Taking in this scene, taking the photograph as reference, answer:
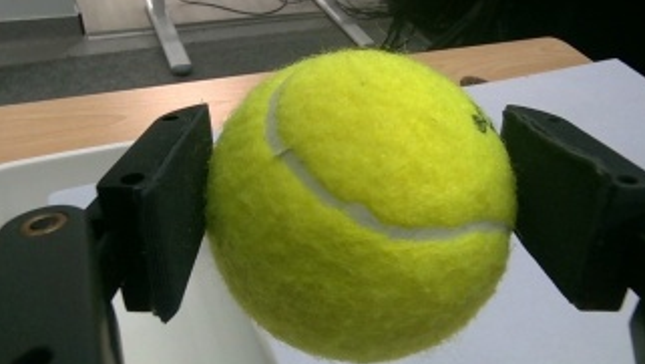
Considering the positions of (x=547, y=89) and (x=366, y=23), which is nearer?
(x=547, y=89)

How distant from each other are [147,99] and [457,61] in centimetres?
39.4

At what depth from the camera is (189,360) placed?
23.9 centimetres

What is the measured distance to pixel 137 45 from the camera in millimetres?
1655

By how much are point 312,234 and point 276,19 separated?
2.10 meters

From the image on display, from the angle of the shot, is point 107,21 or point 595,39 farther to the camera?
point 107,21

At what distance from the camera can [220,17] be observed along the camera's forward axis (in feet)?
6.30

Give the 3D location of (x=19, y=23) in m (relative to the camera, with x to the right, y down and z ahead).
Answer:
(-1.059, -0.555, 1.512)

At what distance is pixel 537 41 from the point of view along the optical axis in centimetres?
67.0

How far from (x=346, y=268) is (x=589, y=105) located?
1.840ft

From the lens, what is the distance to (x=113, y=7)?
1.81 m

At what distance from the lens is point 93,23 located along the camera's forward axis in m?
1.70

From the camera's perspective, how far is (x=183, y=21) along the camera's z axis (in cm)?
183.8

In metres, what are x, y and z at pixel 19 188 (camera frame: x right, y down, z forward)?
(-0.141, 0.003, 0.203)

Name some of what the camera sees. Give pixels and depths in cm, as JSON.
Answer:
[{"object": "fuzzy yellow tennis ball", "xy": [358, 204], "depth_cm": 6.0}]

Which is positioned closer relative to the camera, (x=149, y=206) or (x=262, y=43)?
(x=149, y=206)

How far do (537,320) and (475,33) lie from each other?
5.153 feet

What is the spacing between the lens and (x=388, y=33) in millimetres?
2036
